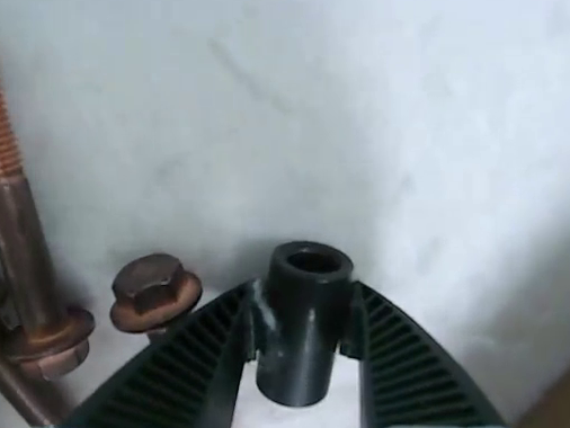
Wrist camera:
[request] Distance of the black sleeve at [303, 336] relative to the point at [326, 331]? Answer in millimeters. Roughly is fine.
[reply] 5 mm
[request] Distance of the point at [51, 202] relative to the point at [80, 72]? Answer in millimeters. Roughly is fine.
[reply] 29 mm
[request] Distance of the point at [557, 338] relative to the point at [107, 288]? Answer in millimeters. Roughly is fine.
[reply] 105 mm
